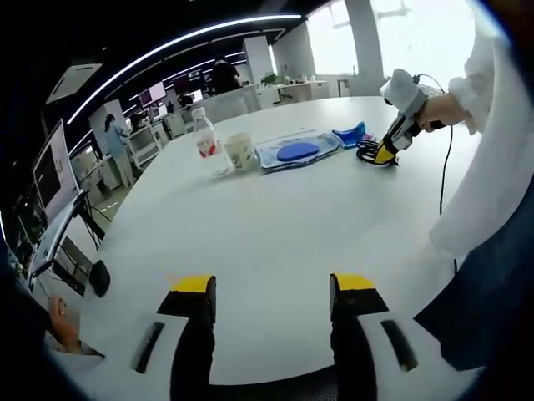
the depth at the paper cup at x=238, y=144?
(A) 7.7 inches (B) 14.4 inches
B
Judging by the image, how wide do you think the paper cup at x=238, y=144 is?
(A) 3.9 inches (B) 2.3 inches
B
